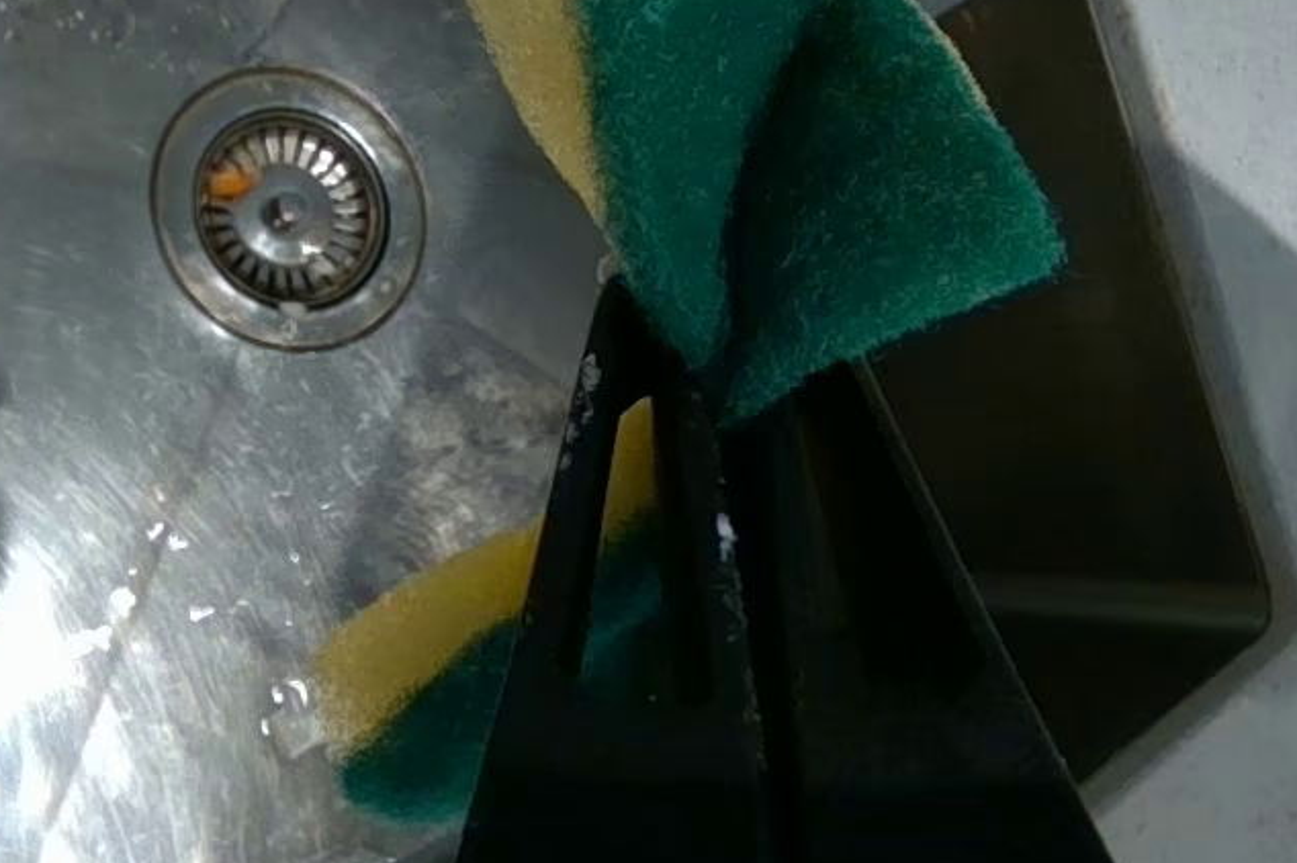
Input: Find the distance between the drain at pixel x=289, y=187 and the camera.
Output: 554 mm.
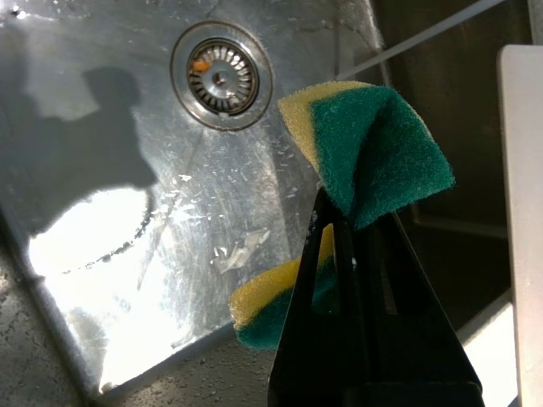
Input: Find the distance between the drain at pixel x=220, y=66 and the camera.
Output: 440 mm.
